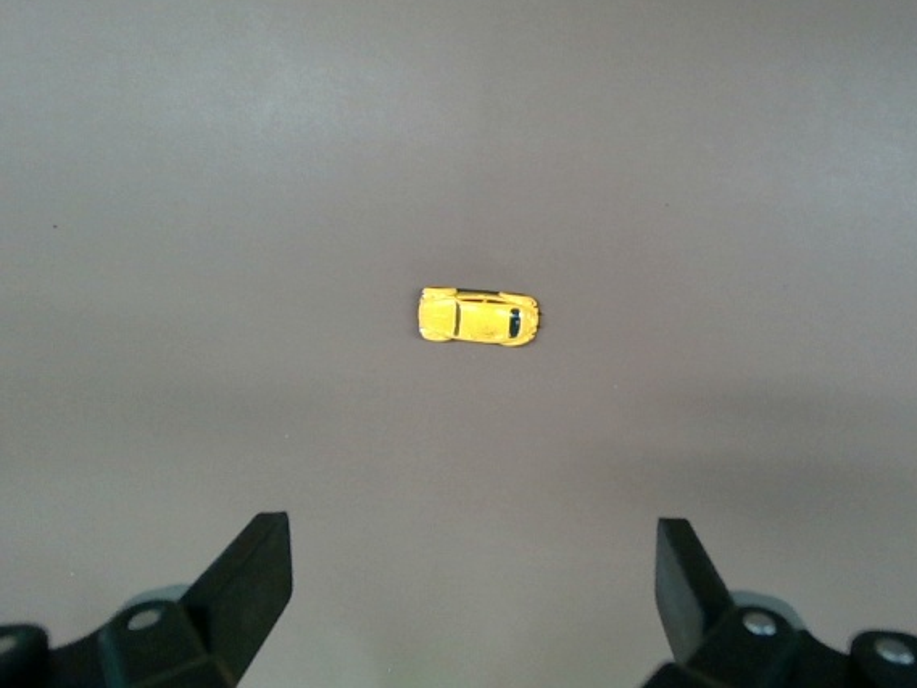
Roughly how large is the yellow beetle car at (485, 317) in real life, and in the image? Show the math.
Physical size: about 10.5 cm
Endpoints: (420, 313), (539, 321)
Apparent size = sqrt((539 - 420)^2 + (321 - 313)^2) = 119 px
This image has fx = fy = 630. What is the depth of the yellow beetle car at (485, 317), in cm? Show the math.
Depth = focal length * physical size / apparent size = 630 * 10.5 / 119 = 55.6 cm
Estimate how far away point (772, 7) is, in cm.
52.2
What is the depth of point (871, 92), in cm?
52.8
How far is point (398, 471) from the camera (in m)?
0.596
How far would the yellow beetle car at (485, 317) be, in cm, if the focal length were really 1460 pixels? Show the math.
Depth = focal length * physical size / apparent size = 1460 * 10.5 / 119 = 128.8 cm
